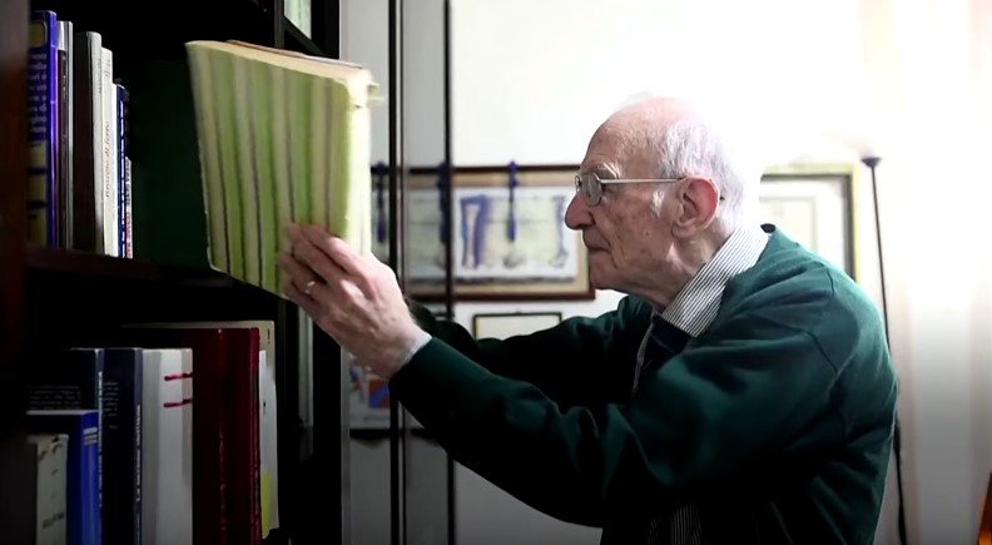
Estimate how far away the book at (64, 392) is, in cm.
83.9
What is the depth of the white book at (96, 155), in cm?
84.1
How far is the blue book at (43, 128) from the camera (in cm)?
76.5
